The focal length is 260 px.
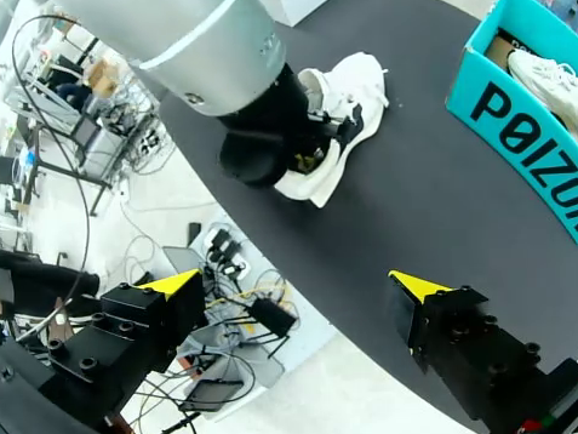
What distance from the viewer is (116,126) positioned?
162.0 centimetres

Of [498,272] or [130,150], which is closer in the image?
[498,272]

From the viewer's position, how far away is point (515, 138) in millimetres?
257

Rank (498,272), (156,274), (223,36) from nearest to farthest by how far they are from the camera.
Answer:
(223,36)
(498,272)
(156,274)

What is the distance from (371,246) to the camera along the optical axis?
0.382 metres

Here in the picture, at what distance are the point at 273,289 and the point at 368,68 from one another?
3.141 feet

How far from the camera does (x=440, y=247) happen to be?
34.5 cm

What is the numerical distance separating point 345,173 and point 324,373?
1.090 meters

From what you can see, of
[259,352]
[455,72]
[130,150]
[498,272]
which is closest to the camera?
[498,272]

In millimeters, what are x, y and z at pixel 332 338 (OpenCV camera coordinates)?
(196, 574, 1094)

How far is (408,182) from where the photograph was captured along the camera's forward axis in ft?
1.222

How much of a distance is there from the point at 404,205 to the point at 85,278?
2218 mm

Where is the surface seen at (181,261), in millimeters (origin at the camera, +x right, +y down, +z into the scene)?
(-497, 214, 1107)

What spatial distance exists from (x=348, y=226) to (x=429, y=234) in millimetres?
131

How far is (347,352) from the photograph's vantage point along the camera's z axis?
106.4 cm

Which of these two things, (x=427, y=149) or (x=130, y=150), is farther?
(x=130, y=150)

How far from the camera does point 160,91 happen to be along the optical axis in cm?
60.0

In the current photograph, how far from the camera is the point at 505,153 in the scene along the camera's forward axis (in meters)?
0.301

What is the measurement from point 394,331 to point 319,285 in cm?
14.5

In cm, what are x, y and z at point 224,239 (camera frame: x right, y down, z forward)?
(-29.8, 10.8, 117.1)

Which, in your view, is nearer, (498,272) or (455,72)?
(498,272)

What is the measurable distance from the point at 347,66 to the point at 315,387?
133.8 cm

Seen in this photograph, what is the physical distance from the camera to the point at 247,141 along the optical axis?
0.786 ft
